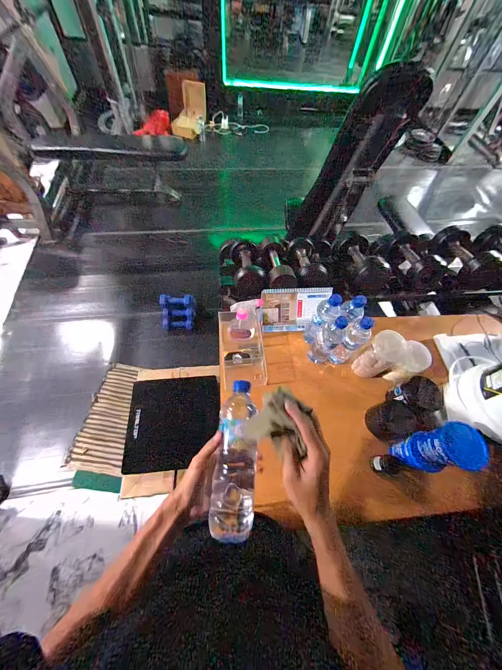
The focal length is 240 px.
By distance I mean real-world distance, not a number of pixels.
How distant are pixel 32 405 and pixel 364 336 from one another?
2.005 meters

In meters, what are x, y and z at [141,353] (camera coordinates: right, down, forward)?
(-0.860, 0.147, 1.916)

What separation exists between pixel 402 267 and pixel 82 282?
2.313 metres

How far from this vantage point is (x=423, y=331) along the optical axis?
1056 millimetres

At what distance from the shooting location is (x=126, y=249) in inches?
80.25

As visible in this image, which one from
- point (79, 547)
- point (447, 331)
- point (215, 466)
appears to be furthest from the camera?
point (79, 547)

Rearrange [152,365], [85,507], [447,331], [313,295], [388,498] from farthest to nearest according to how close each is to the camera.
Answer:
[152,365] → [85,507] → [447,331] → [313,295] → [388,498]

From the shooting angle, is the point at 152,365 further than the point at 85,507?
Yes

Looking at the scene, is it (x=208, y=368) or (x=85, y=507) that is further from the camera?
(x=85, y=507)

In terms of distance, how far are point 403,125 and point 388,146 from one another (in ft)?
0.245

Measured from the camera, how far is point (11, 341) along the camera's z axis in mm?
1765

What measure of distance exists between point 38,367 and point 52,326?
366 millimetres

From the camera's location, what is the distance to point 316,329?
0.740 meters

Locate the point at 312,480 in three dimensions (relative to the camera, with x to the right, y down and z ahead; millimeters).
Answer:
(77, 181, 305)

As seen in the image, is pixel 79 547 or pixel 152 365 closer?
pixel 79 547

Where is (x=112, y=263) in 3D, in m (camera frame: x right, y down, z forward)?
(-1.159, -0.600, 2.045)

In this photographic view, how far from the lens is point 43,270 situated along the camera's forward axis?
205.8 centimetres

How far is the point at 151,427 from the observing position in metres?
0.741

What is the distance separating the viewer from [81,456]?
4.456 ft

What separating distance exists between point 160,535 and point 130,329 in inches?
70.00

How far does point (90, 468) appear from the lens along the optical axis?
1.347m

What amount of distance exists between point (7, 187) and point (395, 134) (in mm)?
2730

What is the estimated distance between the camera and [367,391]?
0.775 meters
